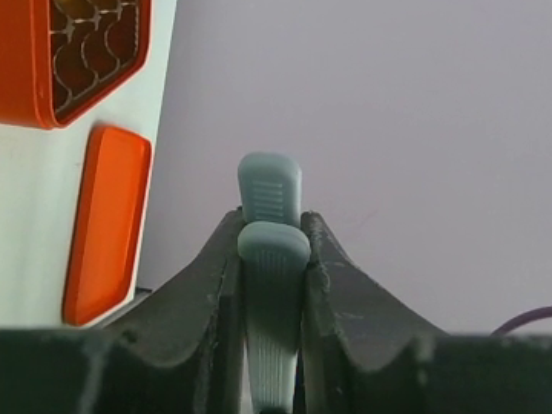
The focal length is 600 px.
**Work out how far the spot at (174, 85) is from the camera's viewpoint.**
33.1 inches

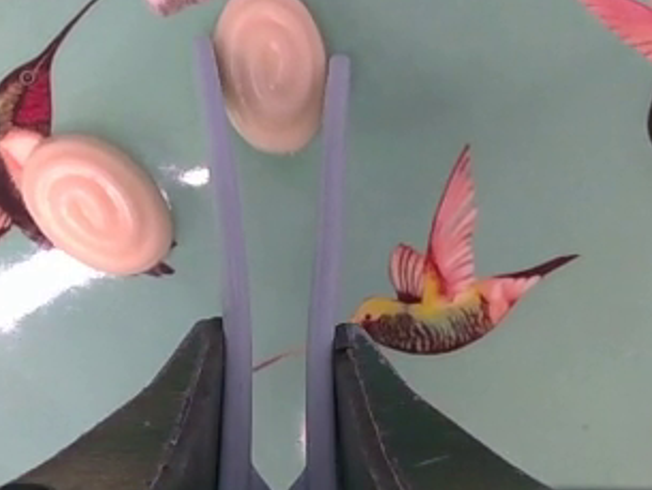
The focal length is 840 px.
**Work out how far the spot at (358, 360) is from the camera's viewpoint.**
4.7 inches

